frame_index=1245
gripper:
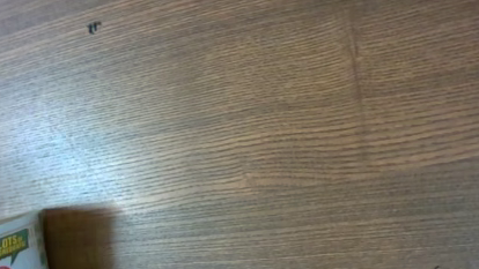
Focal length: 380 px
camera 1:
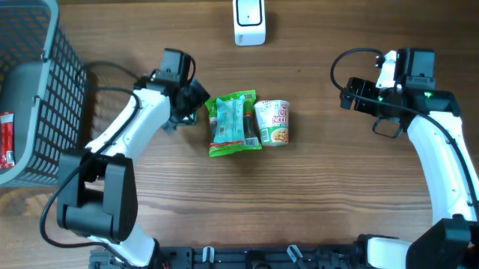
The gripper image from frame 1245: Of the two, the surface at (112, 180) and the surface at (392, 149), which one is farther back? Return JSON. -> {"estimate": "surface at (112, 180)"}
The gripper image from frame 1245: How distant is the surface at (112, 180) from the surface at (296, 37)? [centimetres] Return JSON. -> {"estimate_cm": 15.8}
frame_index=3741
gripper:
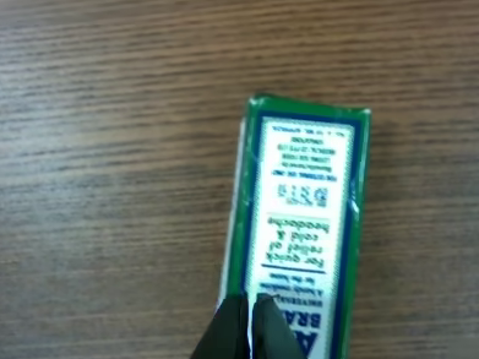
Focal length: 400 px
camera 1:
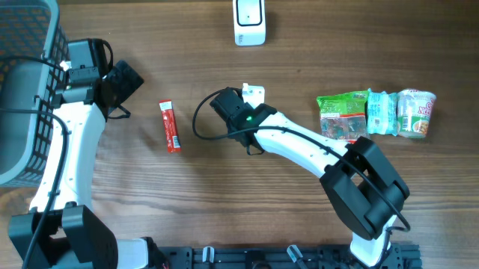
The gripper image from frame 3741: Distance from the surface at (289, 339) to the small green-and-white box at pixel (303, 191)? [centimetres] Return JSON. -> {"estimate_cm": 4.2}
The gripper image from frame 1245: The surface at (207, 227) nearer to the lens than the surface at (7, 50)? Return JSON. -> {"estimate": true}
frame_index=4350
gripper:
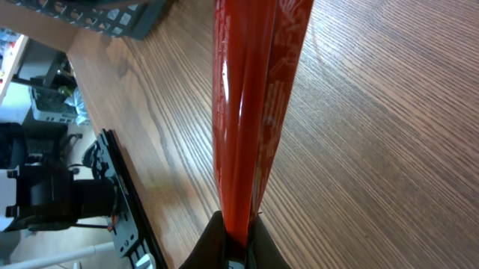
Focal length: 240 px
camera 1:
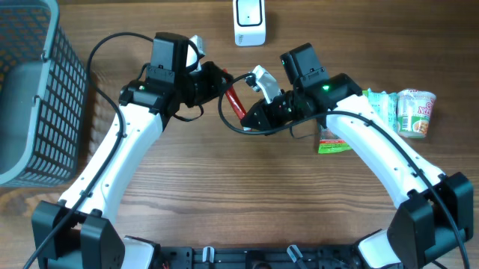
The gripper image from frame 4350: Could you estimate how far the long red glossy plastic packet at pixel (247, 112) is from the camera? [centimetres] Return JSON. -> {"estimate_cm": 7.2}
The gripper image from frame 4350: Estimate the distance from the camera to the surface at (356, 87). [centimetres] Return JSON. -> {"estimate_cm": 23.9}
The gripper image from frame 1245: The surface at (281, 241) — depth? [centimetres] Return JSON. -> {"estimate_cm": 23.3}
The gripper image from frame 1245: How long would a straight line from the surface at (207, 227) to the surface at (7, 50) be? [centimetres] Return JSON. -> {"estimate_cm": 20.8}
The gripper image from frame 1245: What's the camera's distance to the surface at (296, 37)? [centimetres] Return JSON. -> {"estimate_cm": 24.0}
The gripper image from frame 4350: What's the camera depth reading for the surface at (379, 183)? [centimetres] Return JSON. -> {"estimate_cm": 21.8}
